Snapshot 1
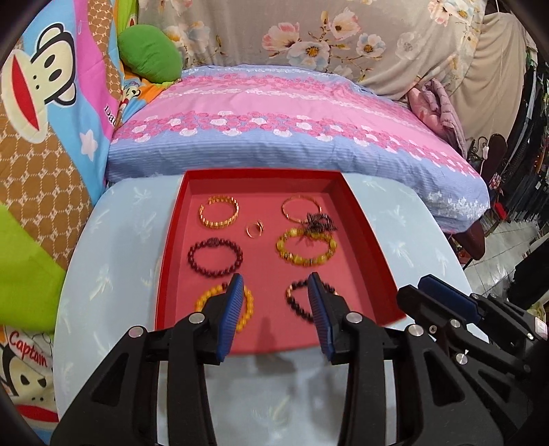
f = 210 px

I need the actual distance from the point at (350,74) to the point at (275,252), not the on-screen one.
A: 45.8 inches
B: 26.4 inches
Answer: A
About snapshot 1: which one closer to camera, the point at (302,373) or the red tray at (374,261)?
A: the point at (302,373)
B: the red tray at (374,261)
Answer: A
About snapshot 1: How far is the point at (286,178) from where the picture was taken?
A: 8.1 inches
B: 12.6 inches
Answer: B
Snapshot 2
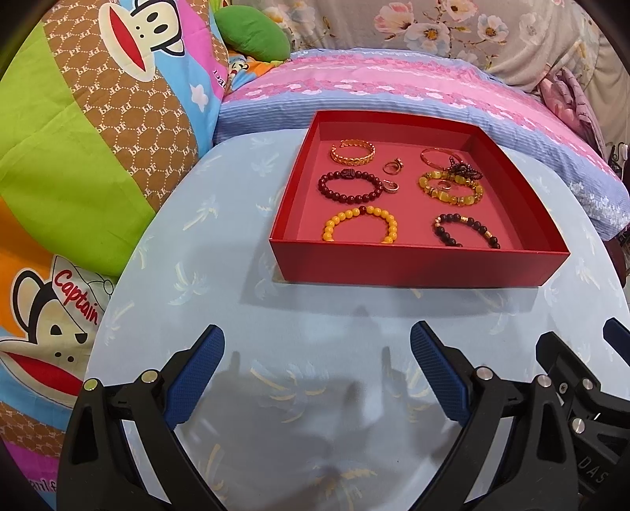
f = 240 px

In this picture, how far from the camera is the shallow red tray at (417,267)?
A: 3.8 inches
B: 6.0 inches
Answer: B
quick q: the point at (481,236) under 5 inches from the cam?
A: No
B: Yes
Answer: A
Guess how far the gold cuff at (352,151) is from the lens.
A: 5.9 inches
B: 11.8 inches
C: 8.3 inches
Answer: B
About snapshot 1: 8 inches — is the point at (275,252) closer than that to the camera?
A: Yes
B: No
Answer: B
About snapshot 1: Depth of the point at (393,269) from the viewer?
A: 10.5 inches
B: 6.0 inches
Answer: A
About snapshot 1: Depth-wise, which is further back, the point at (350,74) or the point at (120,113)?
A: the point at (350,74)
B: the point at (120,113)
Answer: A
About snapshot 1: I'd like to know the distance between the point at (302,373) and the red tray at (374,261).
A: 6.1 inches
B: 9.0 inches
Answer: A
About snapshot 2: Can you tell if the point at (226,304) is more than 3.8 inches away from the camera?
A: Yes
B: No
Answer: A
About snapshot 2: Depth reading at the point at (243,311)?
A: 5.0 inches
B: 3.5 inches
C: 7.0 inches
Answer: C
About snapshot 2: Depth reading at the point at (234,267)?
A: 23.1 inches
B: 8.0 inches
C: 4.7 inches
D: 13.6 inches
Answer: B
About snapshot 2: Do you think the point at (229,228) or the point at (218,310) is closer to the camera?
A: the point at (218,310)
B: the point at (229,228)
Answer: A
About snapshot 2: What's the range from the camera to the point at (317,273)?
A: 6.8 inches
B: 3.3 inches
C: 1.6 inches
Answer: A
